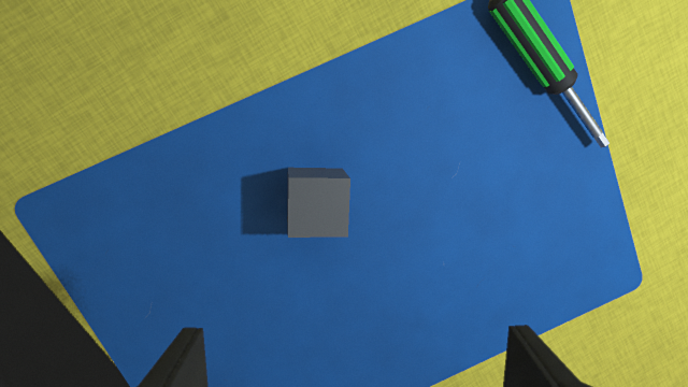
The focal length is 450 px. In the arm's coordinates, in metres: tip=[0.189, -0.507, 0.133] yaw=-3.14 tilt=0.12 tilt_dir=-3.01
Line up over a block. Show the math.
Block: pixel (318, 202)
Spot straight below the gripper: (316, 214)
Gap right in the picture ≈ 0.001 m
Gap up in the picture ≈ 0.008 m
Picture right, in the arm's axes = (cos(yaw), sin(yaw)) = (cos(-3.14), sin(-3.14)) = (-1.000, -0.002)
Picture up, in the arm's axes = (-sin(yaw), cos(yaw)) = (0.002, -1.000)
Move = gap right × picture right + gap up × picture up = 0.001 × (-1.000, -0.002) + 0.008 × (0.002, -1.000) = (-0.001, -0.008) m
Goal = tip + move = (0.189, -0.507) + (-0.001, -0.008) = (0.188, -0.515) m
Length of the move = √((-0.001)² + (-0.008)²) = 0.008 m
Lined up before the move (within 0.02 m)? 0.008 < 0.02, so yes
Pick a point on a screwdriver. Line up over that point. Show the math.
Screwdriver: pixel (543, 55)
Spot straight below the gripper: (316, 214)
Gap right in the picture ≈ 0.148 m
Gap up in the picture ≈ 0.097 m
Picture right, in the arm's axes = (cos(yaw), sin(yaw)) = (cos(-3.14), sin(-3.14)) = (-1.000, -0.002)
Picture up, in the arm's axes = (-sin(yaw), cos(yaw)) = (0.002, -1.000)
Move = gap right × picture right + gap up × picture up = 0.148 × (-1.000, -0.002) + 0.097 × (0.002, -1.000) = (-0.148, -0.097) m
Goal = tip + move = (0.189, -0.507) + (-0.148, -0.097) = (0.041, -0.604) m
Length of the move = √((-0.148)² + (-0.097)²) = 0.177 m
Lined up before the move (within 0.02 m)? 0.177 ≥ 0.02, so no
